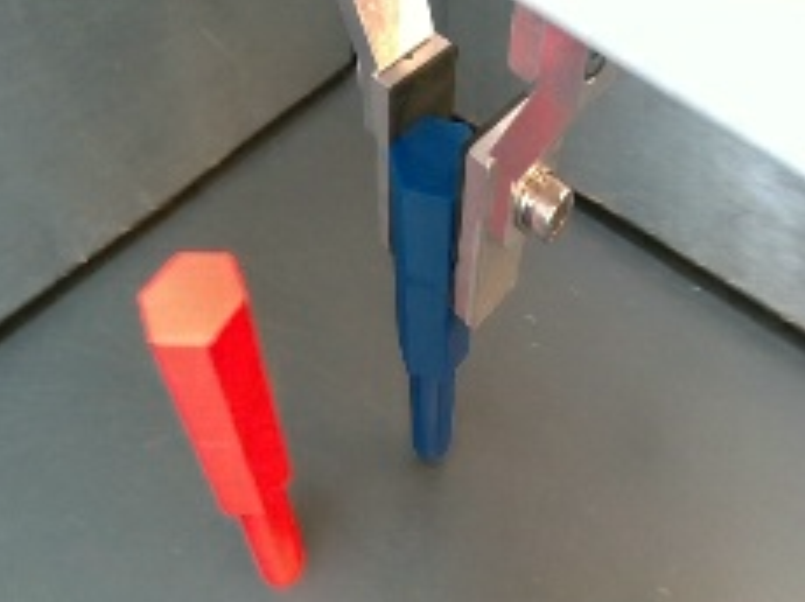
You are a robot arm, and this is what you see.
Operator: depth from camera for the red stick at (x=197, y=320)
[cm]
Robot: The range from the camera to the red stick at (x=197, y=320) is 11.1 centimeters.
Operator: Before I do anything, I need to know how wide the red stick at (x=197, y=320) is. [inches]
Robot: In reality, the red stick at (x=197, y=320) is 0.8 inches wide.
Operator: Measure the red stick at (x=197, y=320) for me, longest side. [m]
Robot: At its longest, the red stick at (x=197, y=320) measures roughly 0.091 meters.
